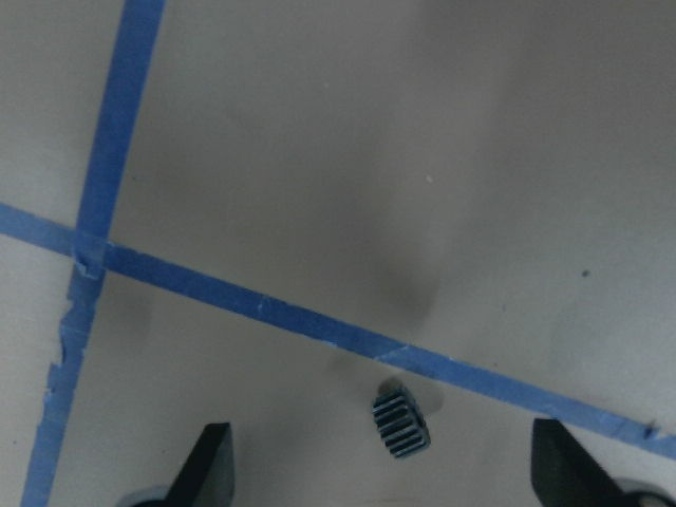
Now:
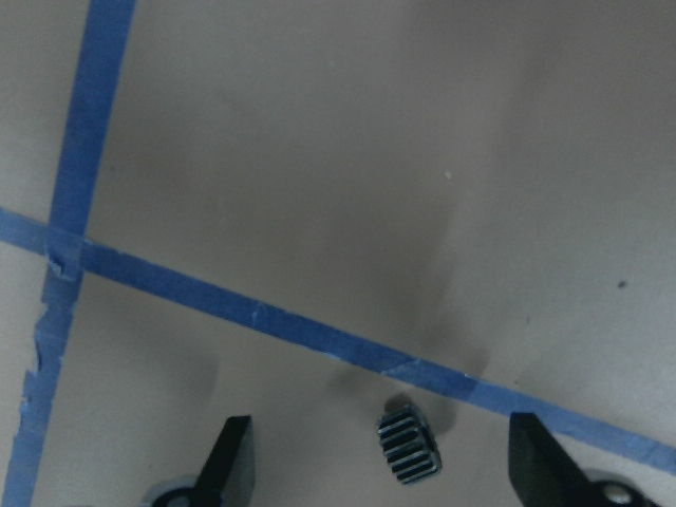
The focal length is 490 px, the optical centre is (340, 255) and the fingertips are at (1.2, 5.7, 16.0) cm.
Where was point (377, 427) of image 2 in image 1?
[371, 407]
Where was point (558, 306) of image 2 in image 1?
[530, 295]
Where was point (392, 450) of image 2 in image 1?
[385, 426]
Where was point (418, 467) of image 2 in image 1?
[409, 441]
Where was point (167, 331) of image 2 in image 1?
[180, 323]
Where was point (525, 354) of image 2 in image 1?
[503, 338]
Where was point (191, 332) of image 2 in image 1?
[202, 324]
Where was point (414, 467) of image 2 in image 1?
[405, 441]
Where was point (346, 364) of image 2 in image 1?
[343, 351]
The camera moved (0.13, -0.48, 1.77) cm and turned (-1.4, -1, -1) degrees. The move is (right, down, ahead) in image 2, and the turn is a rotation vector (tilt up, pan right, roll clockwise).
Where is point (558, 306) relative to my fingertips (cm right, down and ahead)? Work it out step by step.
Match in image 1: (530, 295)
Lens distortion: small
Without the rotation = (530, 295) rotated by (1.4, 1, 1) degrees = (539, 287)
Parallax in x = 539 - 558 = -19 px
Pixels from centre = 539 - 340 = 199 px
Depth = (focal length × move right - pixels from centre × move ahead) / parallax = (490 × 0.13 - 199 × 1.77) / (-19) = (63.7 - 352.23) / (-19) = -288.53 / (-19) = 15.2 cm
Right of the camera = (x - centre x) × depth / focal length = (558 - 340) × 15.2 / 490 = 6.8 cm
Down from the camera = (y - centre y) × depth / focal length = (306 - 255) × 15.2 / 490 = 1.6 cm
Offset = (right, down, depth) - fingertips = (6.8, 1.6, 15.2) - (1.2, 5.7, 16.0) = (5.6, -4.1, -0.8) cm
Between the fingers? no
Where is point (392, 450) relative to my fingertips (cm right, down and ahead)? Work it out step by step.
Match in image 1: (385, 426)
Lens distortion: small
Without the rotation = (385, 426) rotated by (1.4, 1, 1) degrees = (390, 414)
Parallax in y = 414 - 450 = -36 px
Pixels from centre = 414 - 255 = 159 px
Depth = (focal length × move down - pixels from centre × move ahead) / parallax = (490 × (-0.48) - 159 × 1.77) / (-36) = (-235.2 - 281.43) / (-36) = -516.63 / (-36) = 14.4 cm
Right of the camera = (x - centre x) × depth / focal length = (392 - 340) × 14.4 / 490 = 1.5 cm
Down from the camera = (y - centre y) × depth / focal length = (450 - 255) × 14.4 / 490 = 5.7 cm
Offset = (right, down, depth) - fingertips = (1.5, 5.7, 14.4) - (1.2, 5.7, 16.0) = (0.3, 0.0, -1.6) cm
Between the fingers? yes
